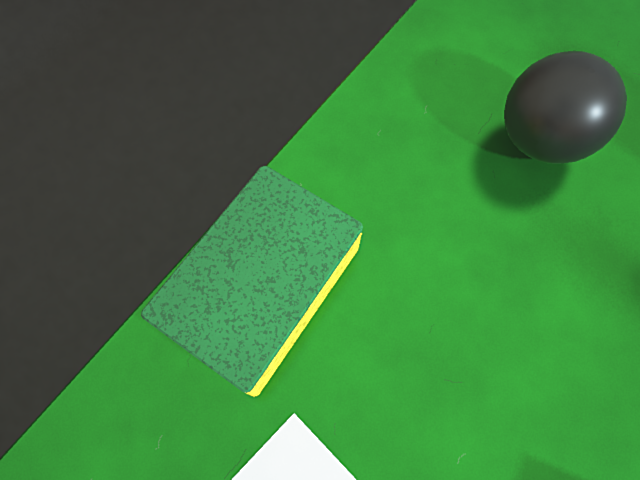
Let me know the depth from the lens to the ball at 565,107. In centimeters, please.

25.7 centimetres

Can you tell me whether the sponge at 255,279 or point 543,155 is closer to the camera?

the sponge at 255,279

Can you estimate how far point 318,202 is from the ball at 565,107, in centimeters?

14.6 centimetres

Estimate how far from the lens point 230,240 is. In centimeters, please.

25.1 centimetres

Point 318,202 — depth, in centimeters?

26.0 centimetres

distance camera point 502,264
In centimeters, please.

28.4 centimetres

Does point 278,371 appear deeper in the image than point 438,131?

no

